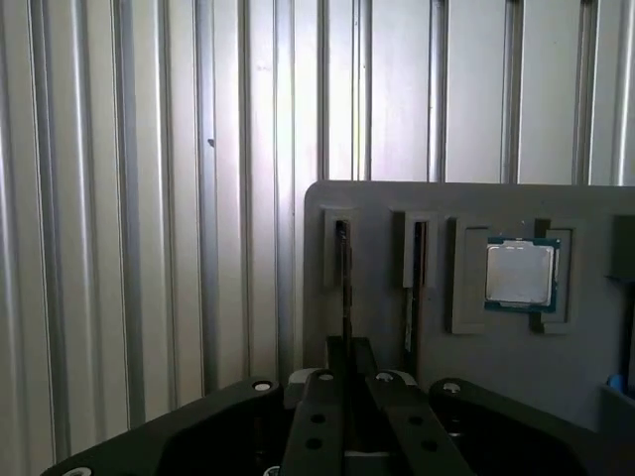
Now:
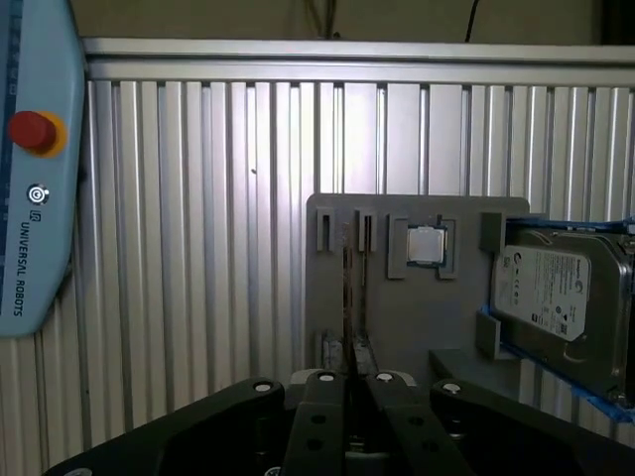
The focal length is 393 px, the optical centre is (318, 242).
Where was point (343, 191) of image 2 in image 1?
[370, 176]
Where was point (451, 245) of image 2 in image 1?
[565, 274]
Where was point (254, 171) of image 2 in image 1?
[211, 141]
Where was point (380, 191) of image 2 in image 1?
[434, 175]
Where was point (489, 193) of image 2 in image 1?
[622, 181]
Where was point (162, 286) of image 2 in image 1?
[50, 345]
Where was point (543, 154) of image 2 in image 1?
out of view
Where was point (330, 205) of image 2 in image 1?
[348, 203]
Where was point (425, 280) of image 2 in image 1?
[514, 333]
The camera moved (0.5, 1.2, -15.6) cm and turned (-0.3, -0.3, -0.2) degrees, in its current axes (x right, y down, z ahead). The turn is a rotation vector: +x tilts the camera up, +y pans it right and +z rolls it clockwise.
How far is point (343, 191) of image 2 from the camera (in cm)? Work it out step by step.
Same point in image 1: (370, 176)
Lens distortion: small
Without the rotation = (370, 176) rotated by (0.3, 0.3, 0.2) degrees = (372, 174)
Shift in x = 372 − 343 = 29 px
Pixels from centre = 372 − 318 = 54 px
Depth = (focal length × move right − pixels from centre × move ahead) / shift = (393 × 0.5 − 54 × (-15.6)) / 29 = (196.5 − (-842.4)) / 29 = 1038.9 / 29 = 35.8 cm
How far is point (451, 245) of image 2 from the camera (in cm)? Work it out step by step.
Same point in image 1: (565, 274)
Lens distortion: small
Without the rotation = (565, 274) rotated by (0.3, 0.3, 0.2) degrees = (568, 273)
Shift in x = 568 − 451 = 117 px
Pixels from centre = 568 − 318 = 250 px
Depth = (focal length × move right − pixels from centre × move ahead) / shift = (393 × 0.5 − 250 × (-15.6)) / 117 = (196.5 − (-3900)) / 117 = 4096.5 / 117 = 35.0 cm
